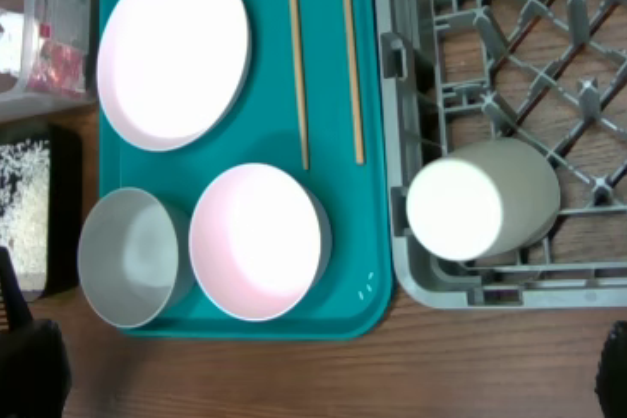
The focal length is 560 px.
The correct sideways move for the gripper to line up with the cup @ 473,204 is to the right.
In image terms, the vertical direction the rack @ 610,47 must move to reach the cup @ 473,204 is down.
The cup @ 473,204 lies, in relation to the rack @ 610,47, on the left side of it in the image.
